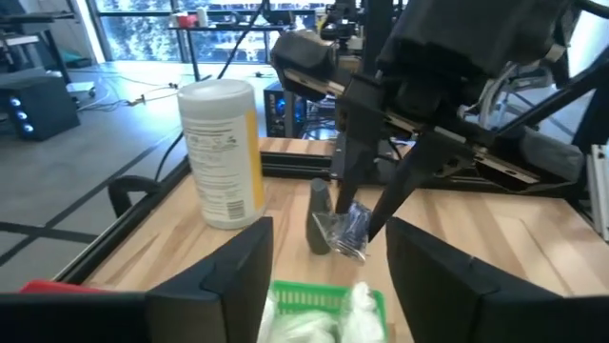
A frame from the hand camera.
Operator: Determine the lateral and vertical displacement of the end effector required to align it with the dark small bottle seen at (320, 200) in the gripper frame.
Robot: 0.007 meters right, 0.113 meters down.
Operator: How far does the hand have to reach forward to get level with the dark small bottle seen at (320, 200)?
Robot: 0.267 meters.
